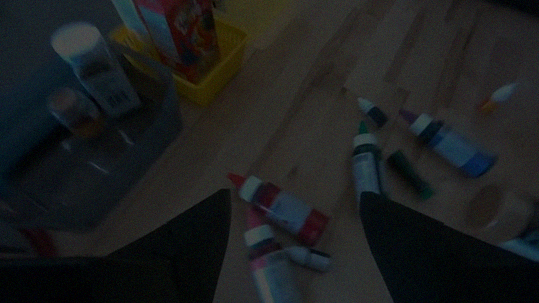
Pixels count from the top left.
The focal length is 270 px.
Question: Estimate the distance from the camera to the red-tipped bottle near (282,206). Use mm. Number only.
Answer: 276

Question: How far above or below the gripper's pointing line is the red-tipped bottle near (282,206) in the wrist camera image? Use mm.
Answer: 89 down

